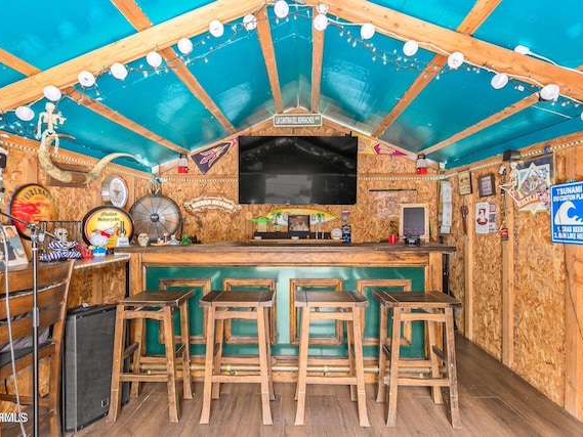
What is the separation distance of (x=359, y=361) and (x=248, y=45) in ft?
8.10

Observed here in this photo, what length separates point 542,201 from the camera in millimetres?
2653

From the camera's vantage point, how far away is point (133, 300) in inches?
88.3

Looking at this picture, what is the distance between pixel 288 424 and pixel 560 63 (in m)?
2.80

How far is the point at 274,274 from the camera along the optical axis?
2.73 m

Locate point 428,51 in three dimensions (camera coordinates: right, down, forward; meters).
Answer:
(0.92, -1.12, 2.18)

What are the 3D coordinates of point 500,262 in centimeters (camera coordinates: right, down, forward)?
(210, 45, 329)

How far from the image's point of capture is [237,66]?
275 cm

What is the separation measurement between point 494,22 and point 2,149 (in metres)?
3.19

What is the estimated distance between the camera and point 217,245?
2.84m

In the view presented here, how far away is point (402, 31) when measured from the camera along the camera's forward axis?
76.6 inches

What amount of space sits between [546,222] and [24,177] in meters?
4.22

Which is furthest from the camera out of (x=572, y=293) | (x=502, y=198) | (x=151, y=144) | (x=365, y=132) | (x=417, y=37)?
(x=365, y=132)

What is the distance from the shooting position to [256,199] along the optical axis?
14.6 ft

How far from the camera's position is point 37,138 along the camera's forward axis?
2.52 m

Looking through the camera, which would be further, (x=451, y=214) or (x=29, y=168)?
(x=451, y=214)

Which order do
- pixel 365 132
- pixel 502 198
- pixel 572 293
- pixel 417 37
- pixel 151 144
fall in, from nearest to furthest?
pixel 417 37
pixel 572 293
pixel 502 198
pixel 151 144
pixel 365 132

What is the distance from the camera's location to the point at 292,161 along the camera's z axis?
4385 millimetres

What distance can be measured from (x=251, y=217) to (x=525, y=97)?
11.3 ft

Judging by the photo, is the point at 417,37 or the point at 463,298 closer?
the point at 417,37

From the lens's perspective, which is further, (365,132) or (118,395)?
(365,132)

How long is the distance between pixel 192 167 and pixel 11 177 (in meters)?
2.47

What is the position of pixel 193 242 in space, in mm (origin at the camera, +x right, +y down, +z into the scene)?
(-1385, 332, 4447)
